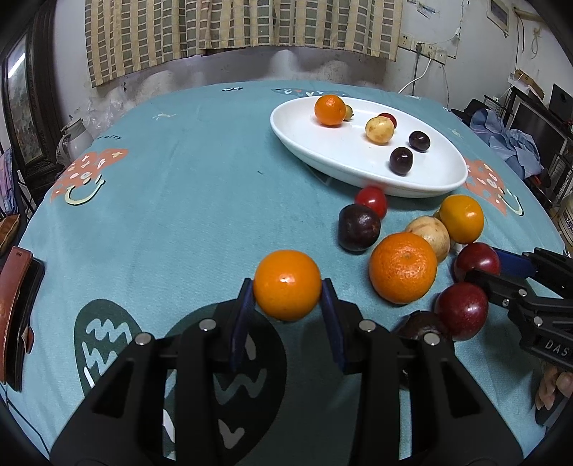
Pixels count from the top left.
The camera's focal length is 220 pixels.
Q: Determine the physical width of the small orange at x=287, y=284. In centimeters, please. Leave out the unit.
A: 3.5
